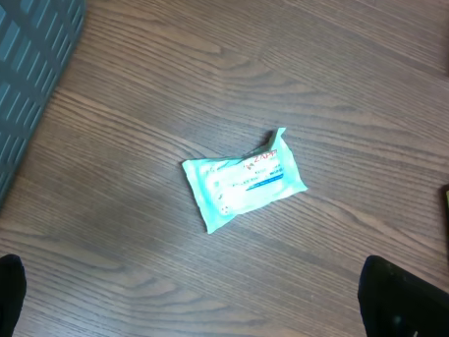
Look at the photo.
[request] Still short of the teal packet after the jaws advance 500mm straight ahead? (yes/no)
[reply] No.
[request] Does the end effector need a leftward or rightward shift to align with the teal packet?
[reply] Right.
